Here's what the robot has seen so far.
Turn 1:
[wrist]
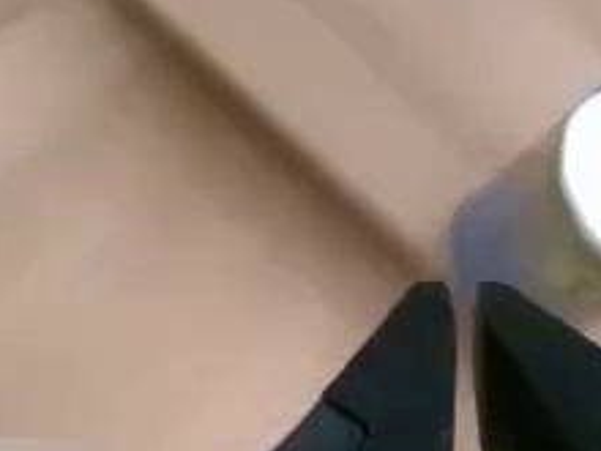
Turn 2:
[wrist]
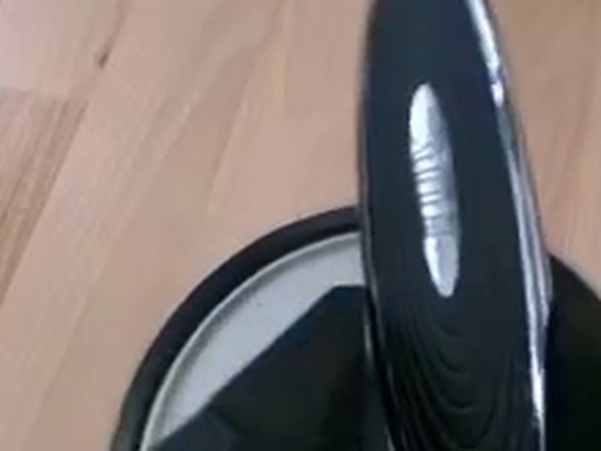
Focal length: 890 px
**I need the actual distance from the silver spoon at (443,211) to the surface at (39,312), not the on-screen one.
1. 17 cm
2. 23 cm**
1

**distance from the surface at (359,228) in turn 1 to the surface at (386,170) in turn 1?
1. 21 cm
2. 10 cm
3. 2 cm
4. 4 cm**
4

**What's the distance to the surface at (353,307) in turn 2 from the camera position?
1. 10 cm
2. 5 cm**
1

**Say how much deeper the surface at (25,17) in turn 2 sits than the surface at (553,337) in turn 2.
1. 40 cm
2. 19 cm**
2

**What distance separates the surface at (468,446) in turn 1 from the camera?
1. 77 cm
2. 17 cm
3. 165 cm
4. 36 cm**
4

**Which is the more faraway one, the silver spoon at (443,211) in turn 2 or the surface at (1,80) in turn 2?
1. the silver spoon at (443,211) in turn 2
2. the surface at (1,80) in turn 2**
2

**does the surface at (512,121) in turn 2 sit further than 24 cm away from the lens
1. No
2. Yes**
1

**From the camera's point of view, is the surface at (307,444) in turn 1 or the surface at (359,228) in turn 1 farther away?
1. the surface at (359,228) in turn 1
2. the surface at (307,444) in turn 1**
1

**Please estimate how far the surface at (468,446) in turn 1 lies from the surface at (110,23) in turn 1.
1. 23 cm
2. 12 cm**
1

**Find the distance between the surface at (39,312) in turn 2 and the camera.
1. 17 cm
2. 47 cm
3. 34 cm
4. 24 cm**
4

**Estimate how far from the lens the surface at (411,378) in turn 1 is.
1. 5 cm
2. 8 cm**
2

